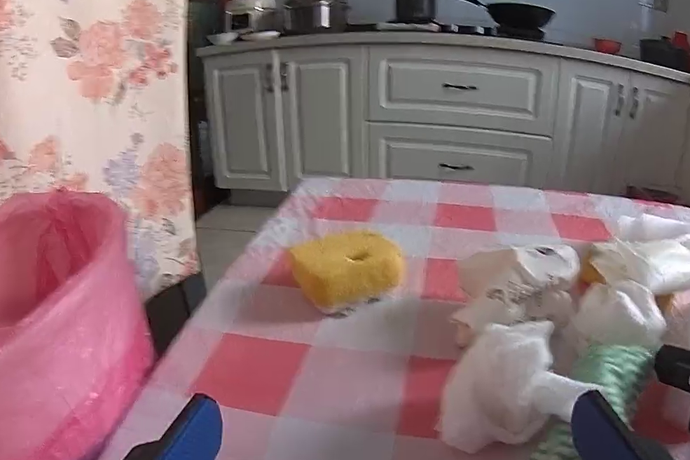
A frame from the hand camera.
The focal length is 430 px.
> If I tell you to grab whichever is farther right in the image, which do you take, the crumpled white tissue or the yellow sponge?
the crumpled white tissue
> Would turning the camera left reduce the error in centring the crumpled white tissue?
no
